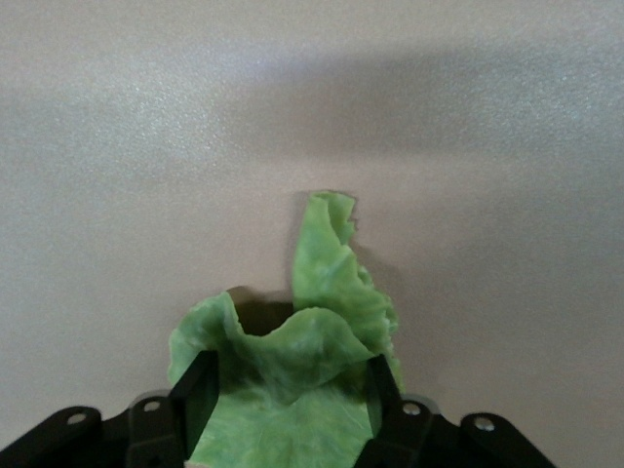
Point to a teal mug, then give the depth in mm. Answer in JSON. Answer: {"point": null, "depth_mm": null}
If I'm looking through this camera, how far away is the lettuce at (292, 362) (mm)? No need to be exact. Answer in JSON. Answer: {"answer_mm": 135}
